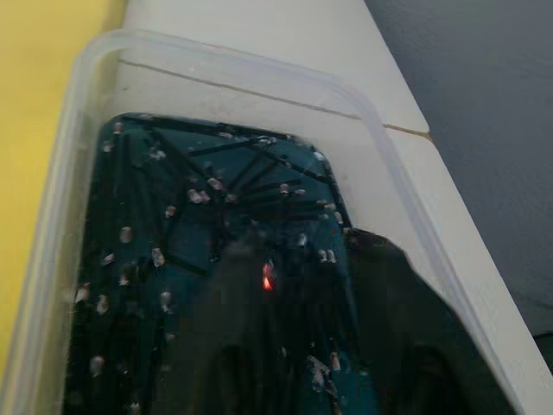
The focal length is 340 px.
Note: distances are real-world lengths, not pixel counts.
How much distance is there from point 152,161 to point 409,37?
0.396 m

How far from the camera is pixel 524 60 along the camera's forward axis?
0.305m

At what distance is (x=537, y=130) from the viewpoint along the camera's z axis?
0.308 m

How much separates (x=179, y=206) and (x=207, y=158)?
0.095 feet

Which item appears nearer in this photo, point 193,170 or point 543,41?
point 193,170

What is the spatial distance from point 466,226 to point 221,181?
0.667 ft

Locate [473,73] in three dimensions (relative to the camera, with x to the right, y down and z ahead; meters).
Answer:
(0.204, -0.136, 0.342)

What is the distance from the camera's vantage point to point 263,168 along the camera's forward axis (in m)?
0.160

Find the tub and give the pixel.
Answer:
(86, 112)

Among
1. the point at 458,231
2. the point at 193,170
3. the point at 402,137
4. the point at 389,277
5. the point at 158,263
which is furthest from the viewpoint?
the point at 402,137

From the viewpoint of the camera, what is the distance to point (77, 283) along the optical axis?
10.2 centimetres

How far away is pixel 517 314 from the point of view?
0.231m

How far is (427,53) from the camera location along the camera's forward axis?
39.1 cm

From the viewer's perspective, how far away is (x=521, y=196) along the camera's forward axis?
1.086ft

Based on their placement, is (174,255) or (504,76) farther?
(504,76)

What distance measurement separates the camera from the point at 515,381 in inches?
7.84

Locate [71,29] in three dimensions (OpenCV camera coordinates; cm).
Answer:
(-11.4, -9.7, 18.2)

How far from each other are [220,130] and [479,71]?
0.310m
